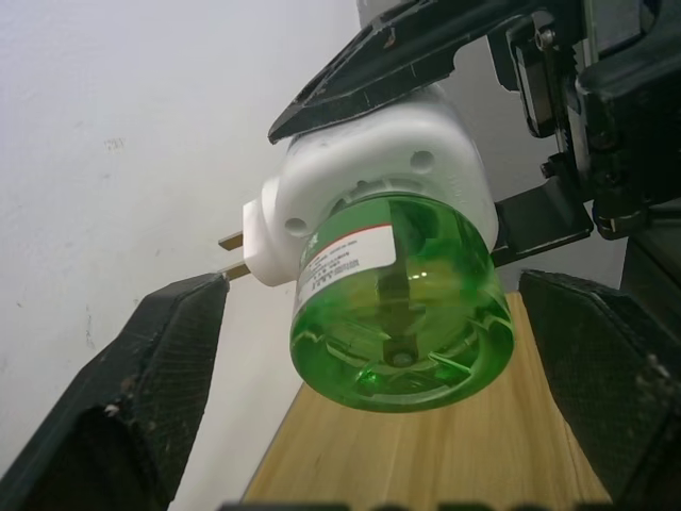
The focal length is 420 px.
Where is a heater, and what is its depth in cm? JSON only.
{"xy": [366, 161], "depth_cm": 9.4}
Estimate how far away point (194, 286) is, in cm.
8.3
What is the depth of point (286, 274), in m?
0.113
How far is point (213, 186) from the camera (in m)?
0.285
